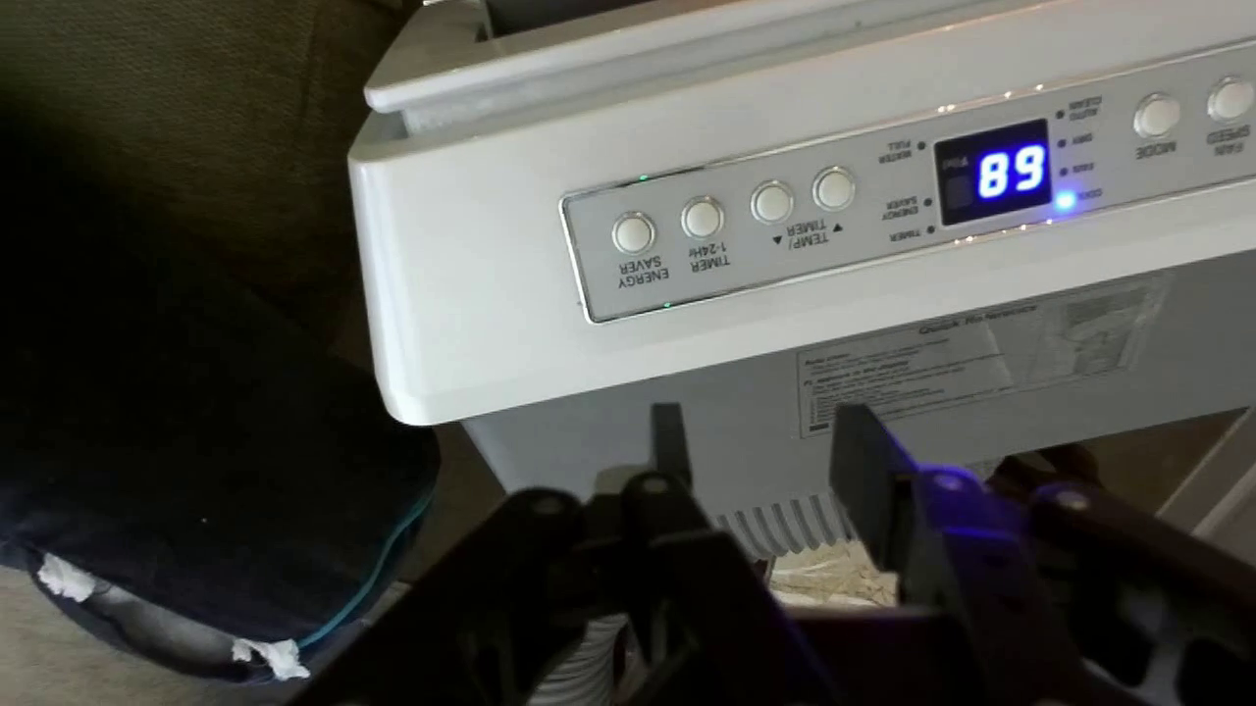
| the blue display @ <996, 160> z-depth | 254 millimetres |
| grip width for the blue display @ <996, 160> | 39 millimetres |
